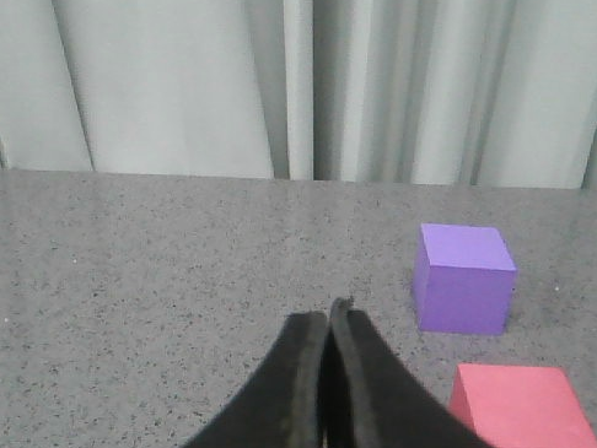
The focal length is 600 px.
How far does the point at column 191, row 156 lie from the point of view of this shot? 664 millimetres
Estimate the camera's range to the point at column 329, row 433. 106 millimetres
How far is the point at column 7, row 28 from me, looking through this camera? 585 millimetres
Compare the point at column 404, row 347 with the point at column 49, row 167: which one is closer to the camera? the point at column 404, row 347
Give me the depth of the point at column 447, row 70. 615 millimetres
